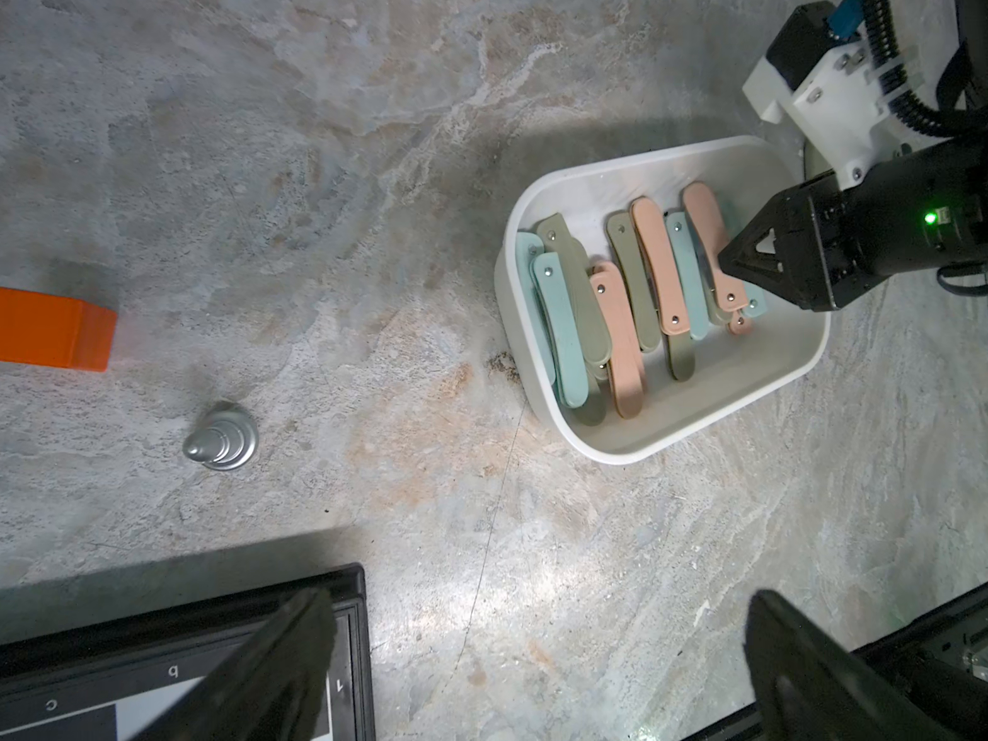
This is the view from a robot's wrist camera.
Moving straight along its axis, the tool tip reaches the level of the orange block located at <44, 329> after four inches.
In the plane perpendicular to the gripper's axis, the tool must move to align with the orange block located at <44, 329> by eight inches left and one inch up.
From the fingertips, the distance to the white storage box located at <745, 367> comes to eleven inches.
